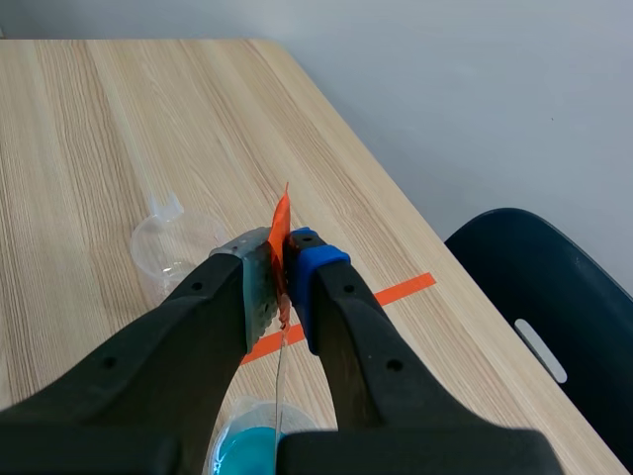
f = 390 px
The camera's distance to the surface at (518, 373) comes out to 50.6cm.
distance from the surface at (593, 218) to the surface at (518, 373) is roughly 86.9cm
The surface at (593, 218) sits 113.8cm from the camera.
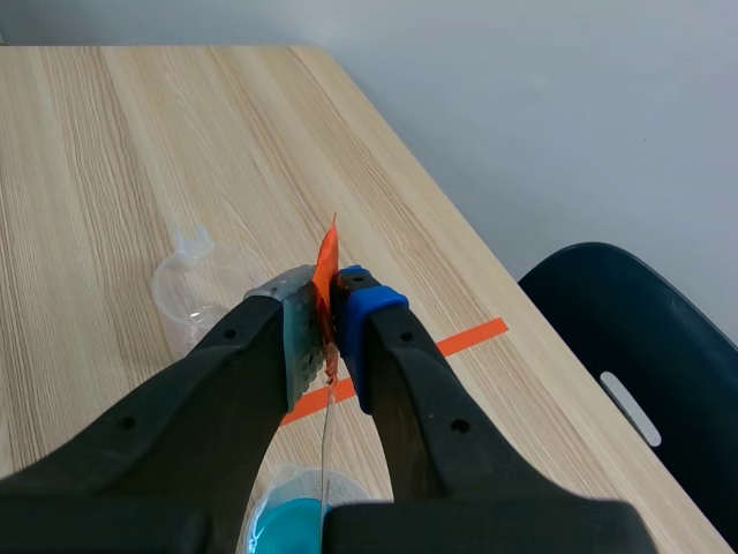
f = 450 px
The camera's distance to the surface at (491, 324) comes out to 56.2cm.
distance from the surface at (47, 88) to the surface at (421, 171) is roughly 54.2cm
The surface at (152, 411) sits 6.6cm from the camera.
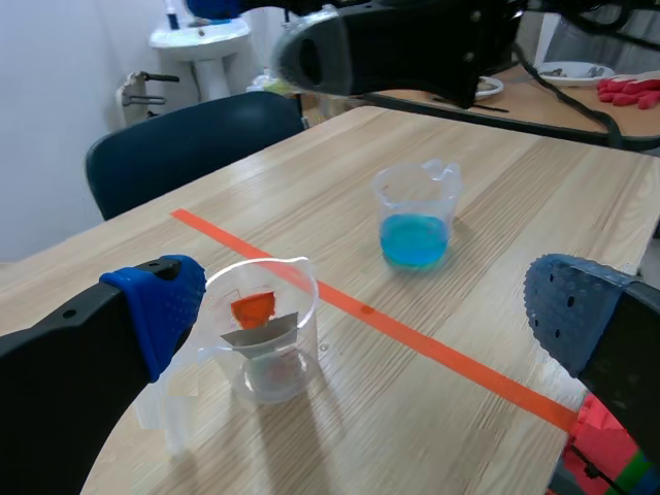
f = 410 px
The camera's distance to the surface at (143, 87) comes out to 226.6cm.
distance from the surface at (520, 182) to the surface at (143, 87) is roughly 231.2cm
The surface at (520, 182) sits 57.7cm from the camera.
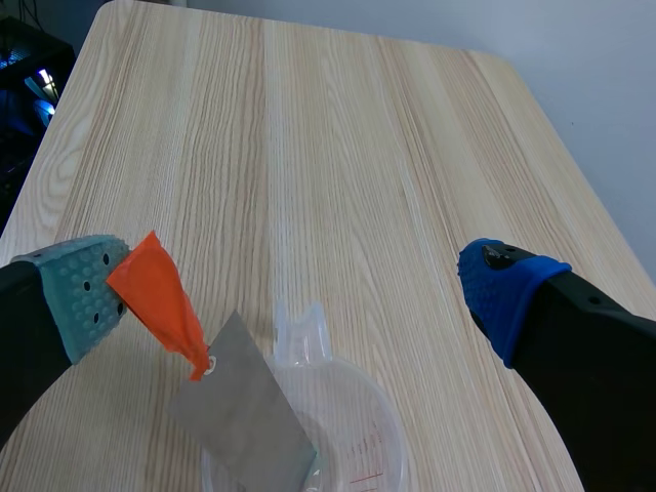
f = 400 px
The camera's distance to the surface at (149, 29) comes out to 48.8cm.
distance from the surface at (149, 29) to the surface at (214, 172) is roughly 25.3cm
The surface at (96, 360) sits 26.4cm from the camera.
